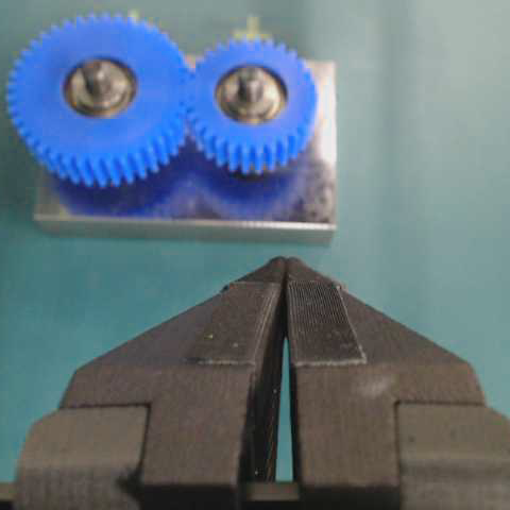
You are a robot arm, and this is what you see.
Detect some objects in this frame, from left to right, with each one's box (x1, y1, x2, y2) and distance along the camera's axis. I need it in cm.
- blue plastic gear: [7, 15, 190, 187], 29.5 cm
- silver metal block: [34, 61, 337, 243], 33.3 cm
- blue plastic gear: [189, 40, 318, 174], 30.1 cm

